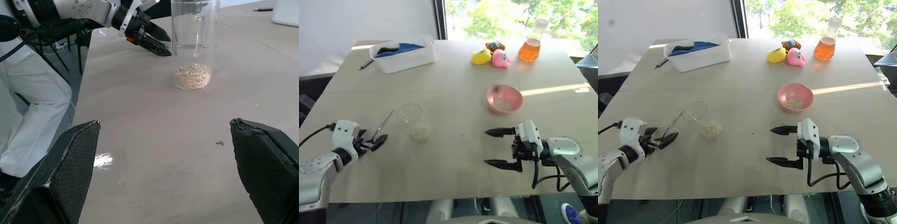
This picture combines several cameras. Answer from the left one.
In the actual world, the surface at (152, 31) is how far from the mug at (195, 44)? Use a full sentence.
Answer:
The surface at (152, 31) and the mug at (195, 44) sit about 0.179 meters from each other.
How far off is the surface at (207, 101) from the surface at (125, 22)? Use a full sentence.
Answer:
Between the surface at (125, 22) and the surface at (207, 101), the distance is 0.227 meters.
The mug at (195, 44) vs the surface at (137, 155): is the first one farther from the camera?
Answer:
Yes
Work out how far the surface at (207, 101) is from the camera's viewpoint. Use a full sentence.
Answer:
As far as I can tell, the surface at (207, 101) is 0.261 meters from the camera.
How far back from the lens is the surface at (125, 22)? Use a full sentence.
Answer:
In this image, the depth of the surface at (125, 22) is roughly 0.359 meters.
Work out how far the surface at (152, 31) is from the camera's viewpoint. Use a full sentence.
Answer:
The camera sees the surface at (152, 31) at a depth of 0.395 meters.
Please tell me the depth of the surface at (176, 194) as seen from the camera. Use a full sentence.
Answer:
The surface at (176, 194) has a depth from the camera of 0.162 meters.
